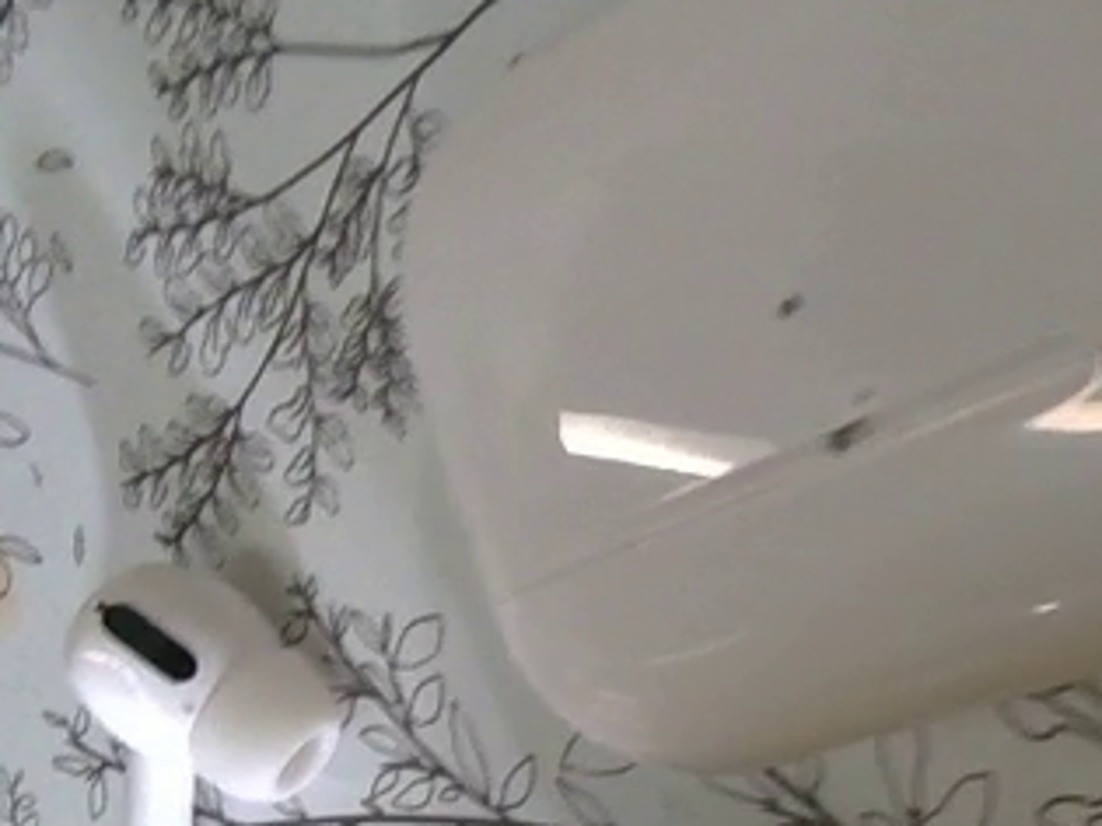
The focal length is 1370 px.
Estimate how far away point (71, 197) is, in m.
0.12
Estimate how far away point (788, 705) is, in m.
0.07
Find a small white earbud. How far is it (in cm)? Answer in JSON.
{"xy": [180, 666], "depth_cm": 10.9}
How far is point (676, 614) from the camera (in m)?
0.07
